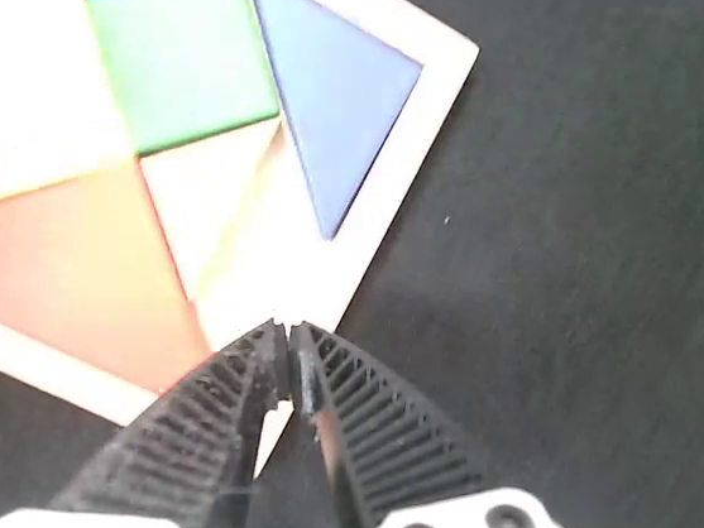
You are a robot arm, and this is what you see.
Q: Depth to pixel <168, 425>, please. [metres] Leave out the unit.
A: 0.093
Q: Pixel <372, 325> is how far from pixel <82, 258>, in metres? Leave out the unit.
A: 0.074
Q: Where along the depth axis is pixel <445, 382>, counting from the camera, in metres? Leave out the unit.
A: 0.157
Q: Distance from pixel <403, 310> to pixel <488, 330>, in metres? Leave out the unit.
A: 0.024
Q: How far does the camera sit from pixel <488, 330>, in metres? Leave out the unit.
A: 0.157
Q: Estimate the camera's range to pixel <372, 325>. [metres] Leave out the unit.
A: 0.153
